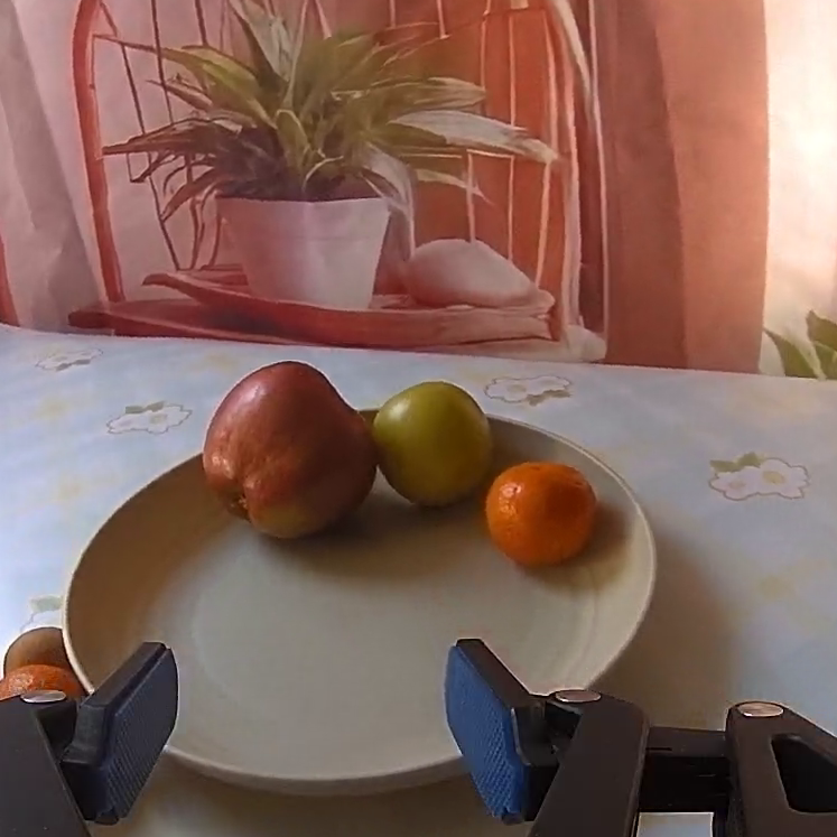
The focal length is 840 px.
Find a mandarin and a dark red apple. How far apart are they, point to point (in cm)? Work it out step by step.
Mandarin: at (539, 505), depth ≈ 27.2 cm
Dark red apple: at (290, 454), depth ≈ 29.7 cm
Gap in the image plane ≈ 8.5 cm
Depth gap = 29.7 − 27.2 = 2.5 cm
Distance = √(gap in the image plane² + depth gap²) = √(8.5² + 2.5²) = 8.9 cm
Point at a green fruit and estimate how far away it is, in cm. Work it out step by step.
Pixel: (434, 439)
Opposite edges: (422, 383), (445, 504)
Apparent size = √((445 − 422)² + (504 − 383)²) = 123 px
Real size ≈ 4.6 cm
Distance from the camera = focal length × real size ÷ apparent size = 840 × 4.6 ÷ 123 = 31.4 cm
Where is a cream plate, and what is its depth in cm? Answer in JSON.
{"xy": [308, 651], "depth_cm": 26.8}
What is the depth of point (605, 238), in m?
0.511
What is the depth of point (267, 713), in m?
0.246
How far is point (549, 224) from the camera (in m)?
0.520
